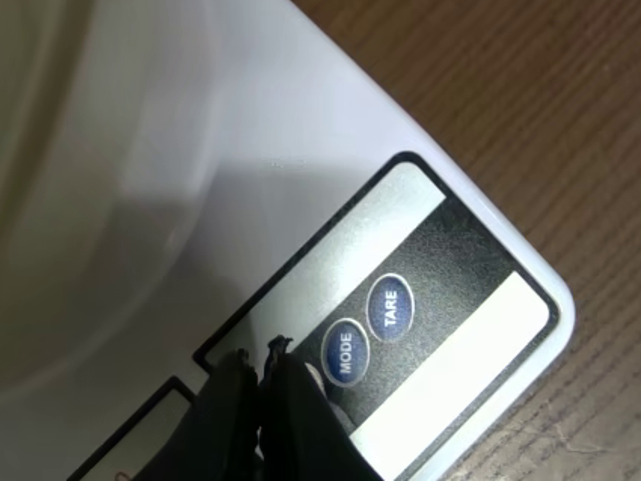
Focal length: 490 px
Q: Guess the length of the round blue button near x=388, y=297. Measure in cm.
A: 1.5 cm end to end.
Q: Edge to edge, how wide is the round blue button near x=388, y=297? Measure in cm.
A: roughly 1.1 cm
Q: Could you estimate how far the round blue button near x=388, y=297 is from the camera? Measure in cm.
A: Maybe 11.1 cm.
